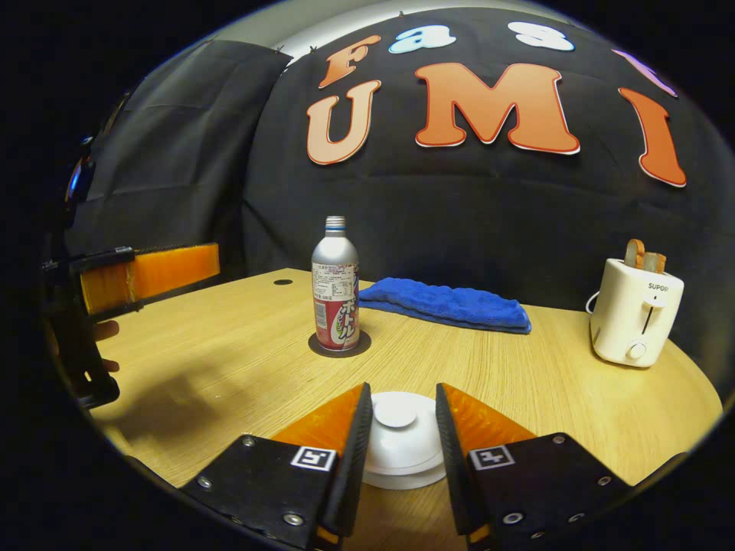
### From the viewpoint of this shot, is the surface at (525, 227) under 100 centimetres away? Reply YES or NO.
YES

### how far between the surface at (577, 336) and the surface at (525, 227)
28.6 centimetres

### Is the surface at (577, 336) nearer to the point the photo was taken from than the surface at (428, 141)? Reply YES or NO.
YES

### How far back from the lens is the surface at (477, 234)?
52.1 centimetres

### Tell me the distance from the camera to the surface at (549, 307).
47.3 centimetres

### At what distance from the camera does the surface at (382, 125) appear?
57.1 centimetres

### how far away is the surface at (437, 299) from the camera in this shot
51.3 centimetres

